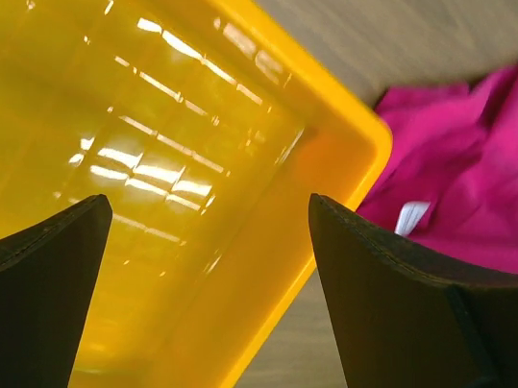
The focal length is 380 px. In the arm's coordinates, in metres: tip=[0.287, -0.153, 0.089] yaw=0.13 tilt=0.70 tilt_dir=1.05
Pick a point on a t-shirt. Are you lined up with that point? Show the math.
T-shirt: at (472, 177)
Going straight down, the gripper lands at: (152, 150)
Offset right in the image ≈ 0.206 m
Offset up in the image ≈ -0.033 m
Image right, in the arm's axes = (cos(yaw), sin(yaw)) = (cos(0.13), sin(0.13)) = (0.992, 0.130)
Image up, in the arm's axes = (-sin(yaw), cos(yaw)) = (-0.130, 0.992)
Move = offset right * image right + offset up * image up = 0.206 * (0.992, 0.130) + (-0.033) * (-0.130, 0.992) = (0.209, -0.006) m
Target = tip + move = (0.287, -0.153) + (0.209, -0.006) = (0.496, -0.159) m
Length of the move = sqrt(0.209^2 + (-0.006)^2) = 0.209 m
Lined up (within 0.02 m)? 0.209 >= 0.02, so no
